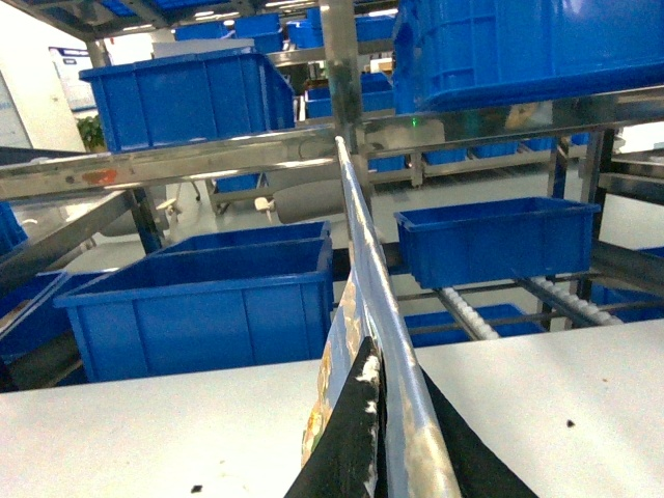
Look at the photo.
Distance of the point at (396, 34) from the lens?
709 mm
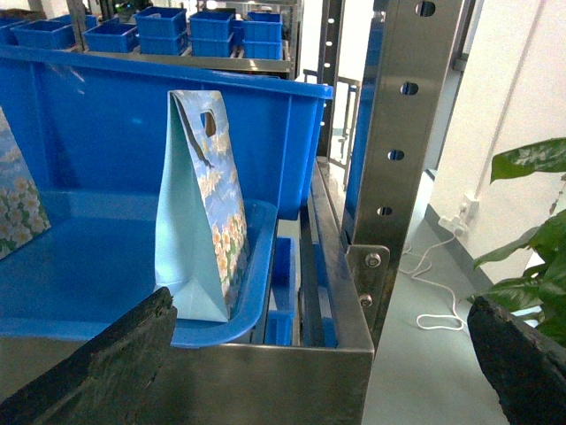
Distance of the point at (23, 108) from the lens?
407 mm
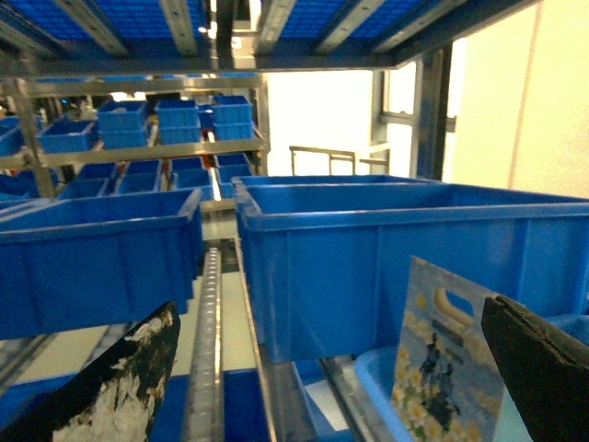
Distance of the point at (402, 51) from the lens?
905 mm
